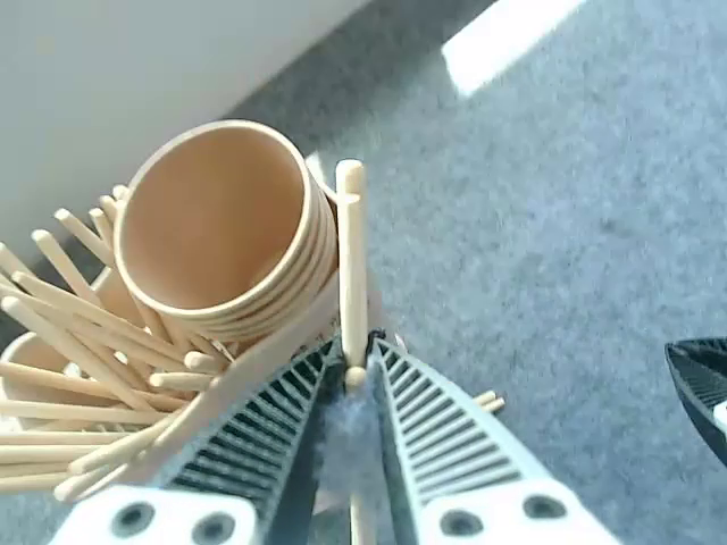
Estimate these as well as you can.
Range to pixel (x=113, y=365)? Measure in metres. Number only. 0.202
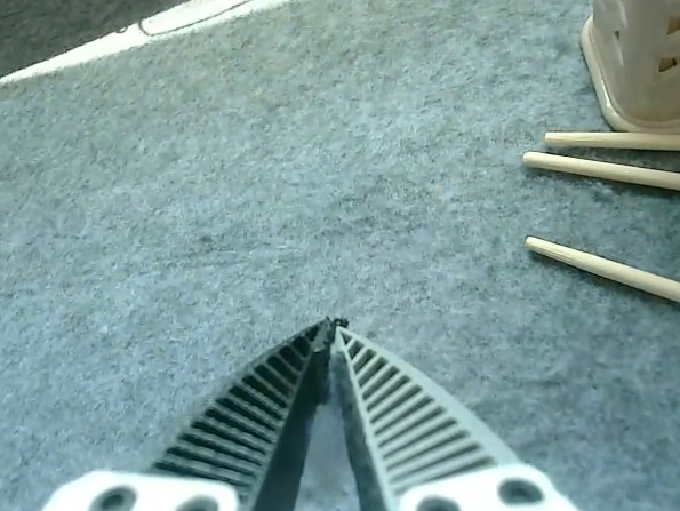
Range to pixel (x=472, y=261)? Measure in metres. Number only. 0.187
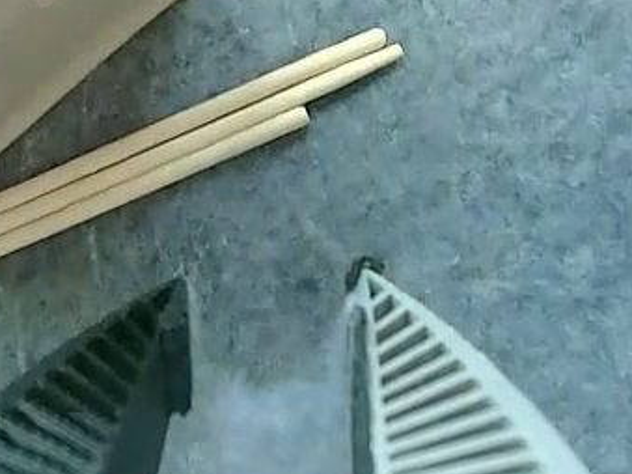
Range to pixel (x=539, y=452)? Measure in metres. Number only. 0.097
